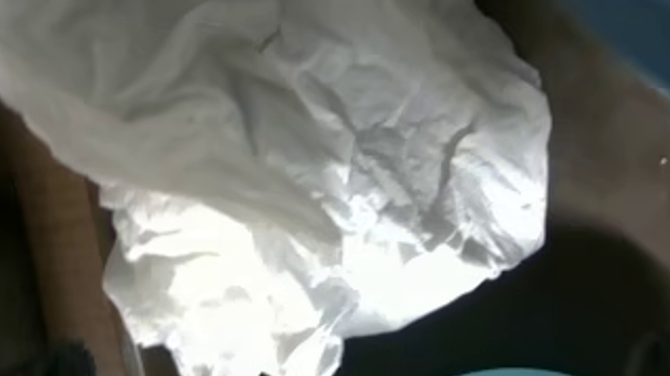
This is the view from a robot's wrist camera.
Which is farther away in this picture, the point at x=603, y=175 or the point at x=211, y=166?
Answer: The point at x=603, y=175.
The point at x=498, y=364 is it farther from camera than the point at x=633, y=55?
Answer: Yes.
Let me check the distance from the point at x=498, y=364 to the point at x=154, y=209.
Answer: 0.095 metres.
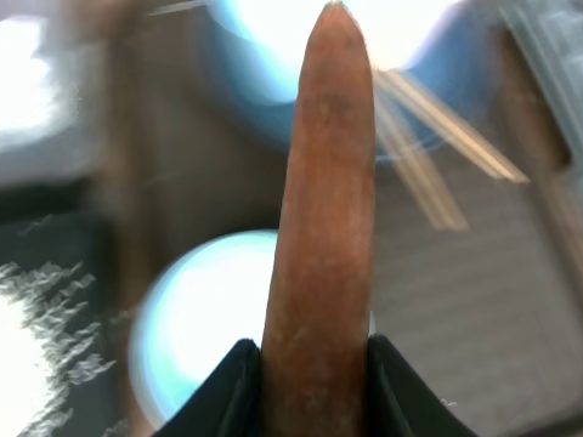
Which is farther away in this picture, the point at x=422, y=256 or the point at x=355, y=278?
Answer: The point at x=422, y=256.
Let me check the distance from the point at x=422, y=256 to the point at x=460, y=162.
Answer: 0.086 metres.
